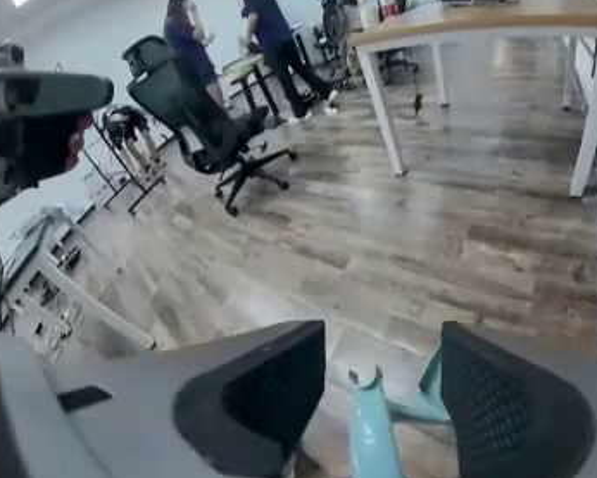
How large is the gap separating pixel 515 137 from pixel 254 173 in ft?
5.849

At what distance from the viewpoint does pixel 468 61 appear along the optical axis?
2025 mm

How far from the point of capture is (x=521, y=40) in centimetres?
190.9

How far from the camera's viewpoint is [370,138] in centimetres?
176.7

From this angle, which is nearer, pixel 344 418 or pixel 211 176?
pixel 344 418

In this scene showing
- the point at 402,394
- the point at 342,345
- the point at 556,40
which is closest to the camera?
the point at 402,394

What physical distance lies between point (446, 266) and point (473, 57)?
279.6 centimetres

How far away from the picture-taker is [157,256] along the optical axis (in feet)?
6.779

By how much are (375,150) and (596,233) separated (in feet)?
4.500

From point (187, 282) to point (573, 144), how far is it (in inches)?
95.32

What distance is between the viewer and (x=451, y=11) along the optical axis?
70.5 centimetres

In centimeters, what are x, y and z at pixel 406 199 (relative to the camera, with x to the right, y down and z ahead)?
(53.5, -19.4, 122.1)

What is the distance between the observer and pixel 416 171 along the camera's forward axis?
1313 mm

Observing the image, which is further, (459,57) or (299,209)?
(459,57)

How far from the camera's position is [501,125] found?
1.197 metres

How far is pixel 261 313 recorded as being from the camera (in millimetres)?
1234

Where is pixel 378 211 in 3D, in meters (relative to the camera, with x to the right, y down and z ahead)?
(0.397, -0.135, 1.264)

